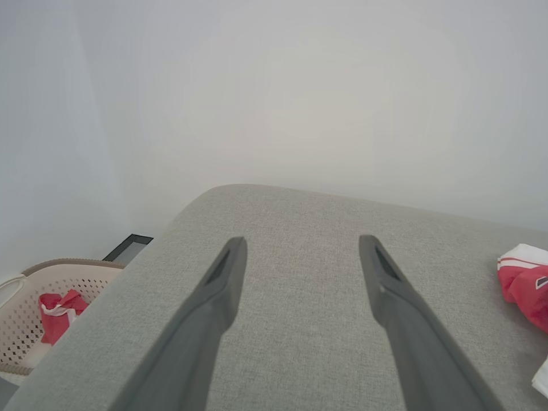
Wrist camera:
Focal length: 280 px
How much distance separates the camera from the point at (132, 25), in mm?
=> ~558 mm.
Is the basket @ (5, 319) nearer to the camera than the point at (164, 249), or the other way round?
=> The point at (164, 249).
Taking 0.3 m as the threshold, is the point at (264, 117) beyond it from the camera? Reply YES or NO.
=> YES.
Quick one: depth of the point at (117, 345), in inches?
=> ~10.5 in.
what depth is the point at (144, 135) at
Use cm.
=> ~69.0 cm.
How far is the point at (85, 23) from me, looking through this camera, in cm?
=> ~57.8 cm.
